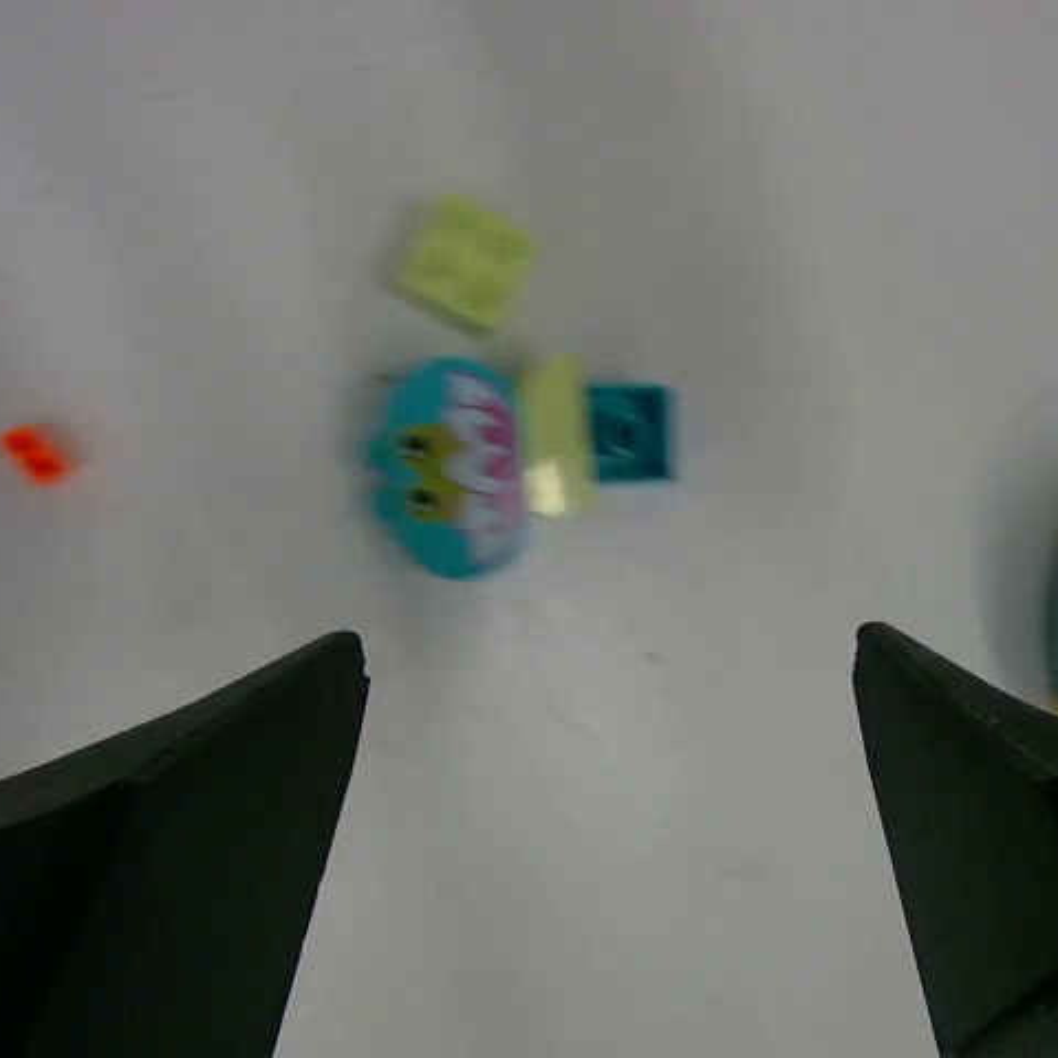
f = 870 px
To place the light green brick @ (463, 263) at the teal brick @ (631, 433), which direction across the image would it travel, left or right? right
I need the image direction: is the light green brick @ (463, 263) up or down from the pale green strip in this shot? up
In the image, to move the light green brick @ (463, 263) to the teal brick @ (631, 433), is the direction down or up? down
